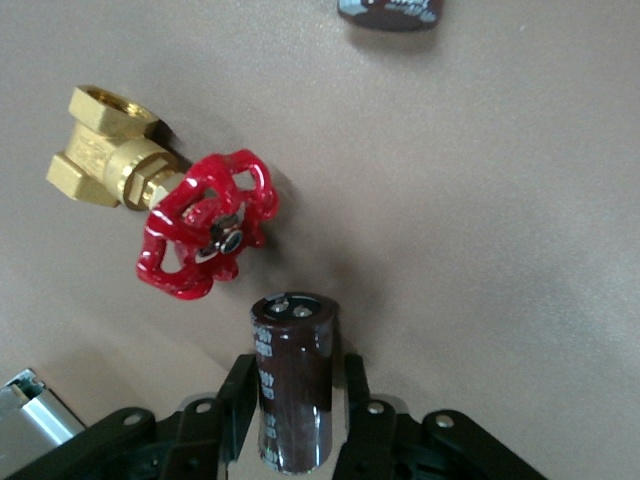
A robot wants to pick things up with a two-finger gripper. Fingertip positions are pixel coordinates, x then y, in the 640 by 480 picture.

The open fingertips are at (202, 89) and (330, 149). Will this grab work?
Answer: No

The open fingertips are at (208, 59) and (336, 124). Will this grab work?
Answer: No

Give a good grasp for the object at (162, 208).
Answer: [[163, 189], [279, 247]]

